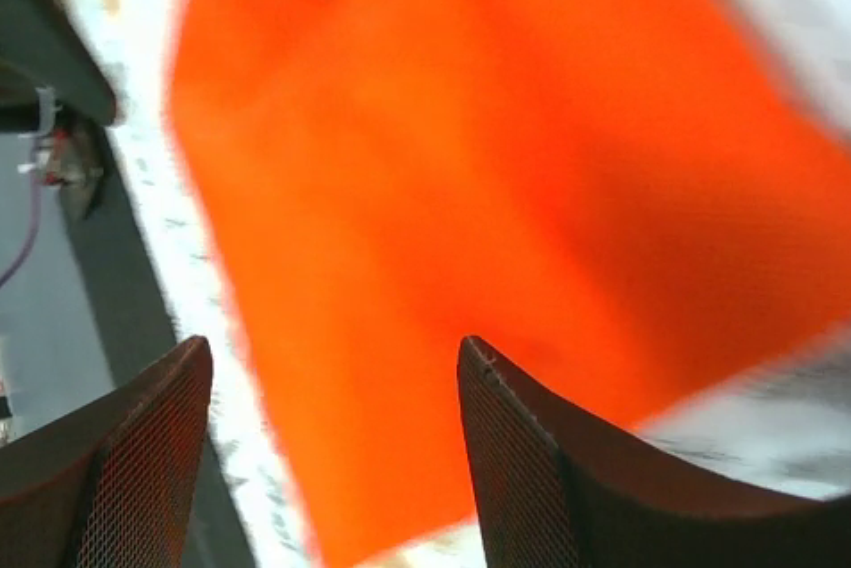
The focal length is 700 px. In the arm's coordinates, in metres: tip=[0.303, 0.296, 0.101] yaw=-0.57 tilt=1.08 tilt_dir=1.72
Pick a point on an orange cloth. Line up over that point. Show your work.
Orange cloth: at (500, 127)
Spot straight below the gripper: (528, 309)
Gap right in the picture ~ -0.008 m
Gap up in the picture ~ 0.048 m
Picture right, in the arm's axes = (cos(yaw), sin(yaw)) = (cos(-0.57), sin(-0.57)) = (0.842, -0.540)
Picture up, in the arm's axes = (-sin(yaw), cos(yaw)) = (0.540, 0.842)
Move = gap right * picture right + gap up * picture up = -0.008 * (0.842, -0.540) + 0.048 * (0.540, 0.842) = (0.019, 0.045) m
Target = tip + move = (0.303, 0.296) + (0.019, 0.045) = (0.322, 0.341) m
Distance to move = sqrt(0.019**2 + 0.045**2) = 0.049 m
Lined up to begin with (within 0.02 m)? 0.049 >= 0.02, so no
